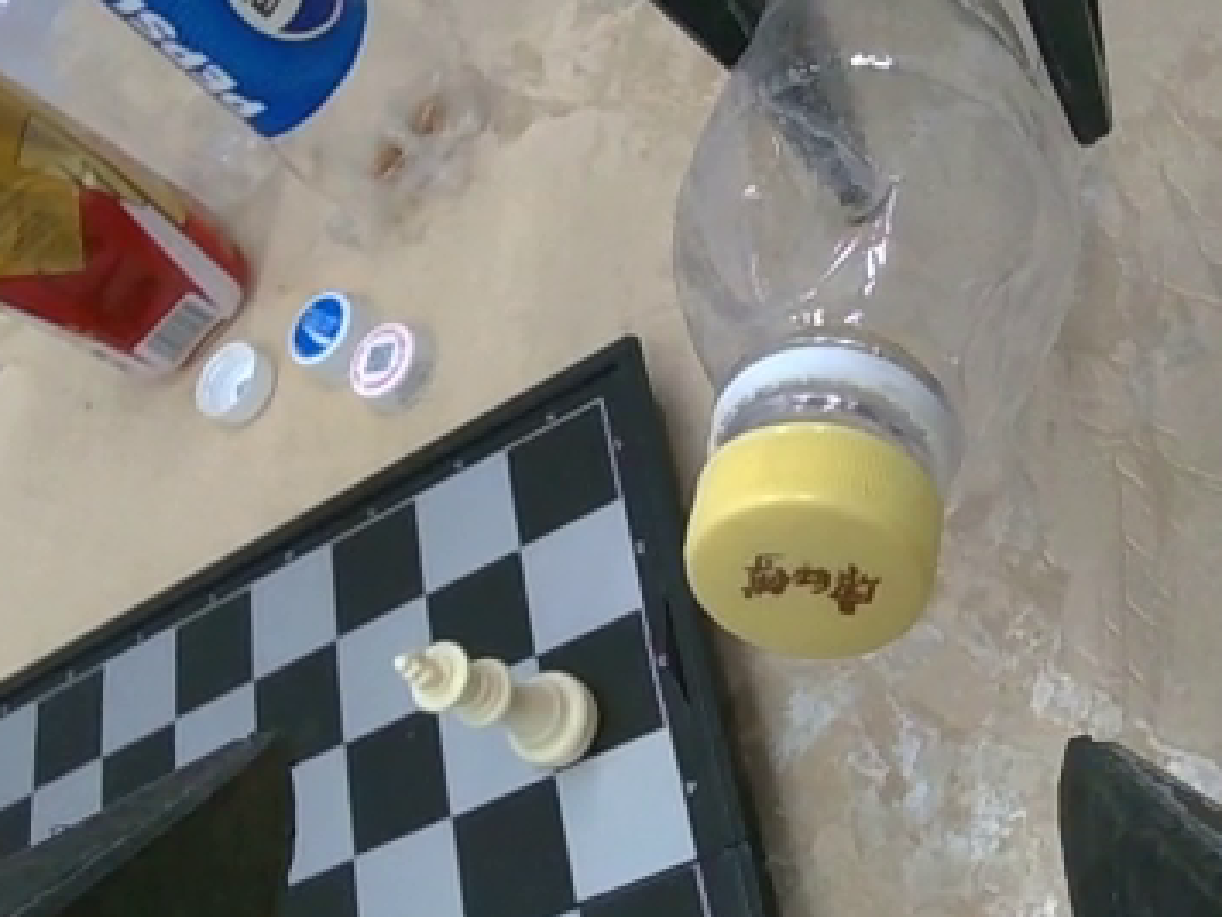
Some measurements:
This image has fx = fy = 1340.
Between the bottle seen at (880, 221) and the yellow cap seen at (811, 534), the tinier object in reality is the yellow cap.
Relative to the yellow cap seen at (811, 534), the bottle seen at (880, 221) is, in the camera's directions, 10 mm right, 40 mm up and 18 mm forward.
